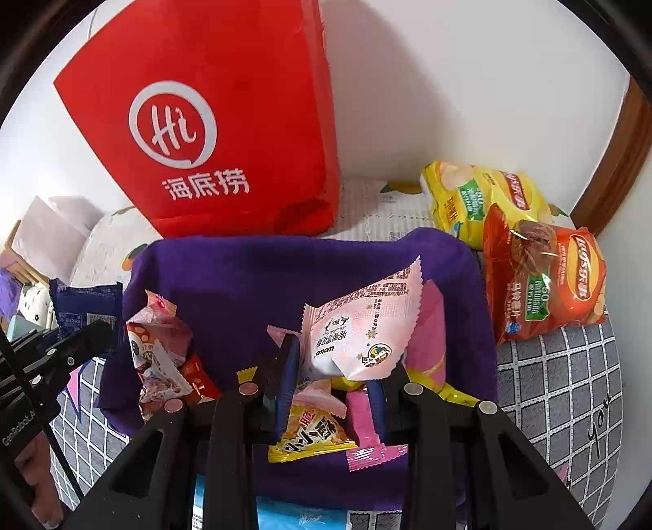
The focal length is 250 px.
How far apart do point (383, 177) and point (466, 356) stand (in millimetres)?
245

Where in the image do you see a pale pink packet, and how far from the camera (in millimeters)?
[358, 326], 93 millimeters

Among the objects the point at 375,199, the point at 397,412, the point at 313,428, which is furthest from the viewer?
the point at 375,199

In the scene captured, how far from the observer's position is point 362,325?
0.09m

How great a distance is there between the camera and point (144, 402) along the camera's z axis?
0.14m

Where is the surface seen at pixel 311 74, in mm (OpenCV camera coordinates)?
(-12, -121, 114)

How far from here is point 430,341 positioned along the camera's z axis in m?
0.13

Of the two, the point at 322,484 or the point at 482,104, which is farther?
the point at 482,104

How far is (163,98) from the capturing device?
0.11 m

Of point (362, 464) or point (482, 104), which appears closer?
point (362, 464)

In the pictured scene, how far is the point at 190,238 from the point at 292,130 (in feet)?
0.52

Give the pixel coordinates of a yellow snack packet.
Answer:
(314, 437)

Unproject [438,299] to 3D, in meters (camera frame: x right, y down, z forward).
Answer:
(0.067, 0.014, 0.144)

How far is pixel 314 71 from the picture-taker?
4.51 inches

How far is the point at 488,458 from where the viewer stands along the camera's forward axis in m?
0.04

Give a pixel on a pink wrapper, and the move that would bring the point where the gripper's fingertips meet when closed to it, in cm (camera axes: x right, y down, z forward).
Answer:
(366, 428), offset (2.3, 6.6, 1.7)

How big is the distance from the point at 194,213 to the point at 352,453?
0.26 meters

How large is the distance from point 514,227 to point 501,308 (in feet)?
0.23

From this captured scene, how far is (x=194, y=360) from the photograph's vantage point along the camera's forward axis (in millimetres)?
188

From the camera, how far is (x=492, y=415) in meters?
0.06
